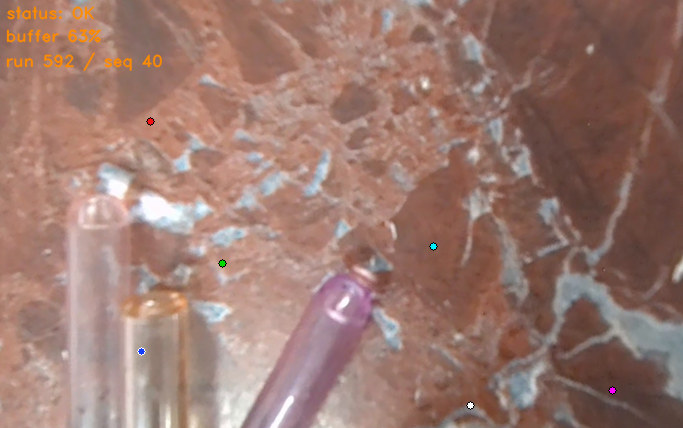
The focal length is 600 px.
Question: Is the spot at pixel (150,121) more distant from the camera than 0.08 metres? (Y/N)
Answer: Y

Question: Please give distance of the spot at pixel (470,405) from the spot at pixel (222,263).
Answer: about 0.046 metres

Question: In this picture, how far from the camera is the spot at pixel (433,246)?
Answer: about 0.094 metres

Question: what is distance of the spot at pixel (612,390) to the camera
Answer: about 0.089 metres

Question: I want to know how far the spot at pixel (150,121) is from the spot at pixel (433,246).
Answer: about 0.050 metres

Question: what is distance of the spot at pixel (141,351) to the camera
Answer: about 0.104 metres

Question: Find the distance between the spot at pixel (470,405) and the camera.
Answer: about 0.096 metres

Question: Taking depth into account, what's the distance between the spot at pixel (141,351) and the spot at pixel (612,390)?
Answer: about 0.075 metres

